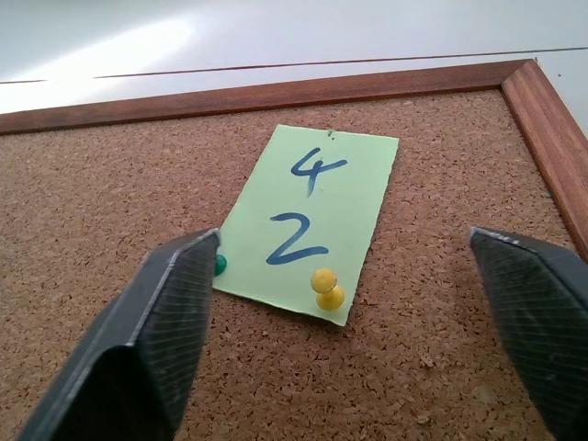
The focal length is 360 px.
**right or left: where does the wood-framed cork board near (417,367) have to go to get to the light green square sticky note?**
Left

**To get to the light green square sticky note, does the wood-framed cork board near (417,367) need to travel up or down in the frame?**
Up

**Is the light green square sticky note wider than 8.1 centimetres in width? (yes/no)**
No

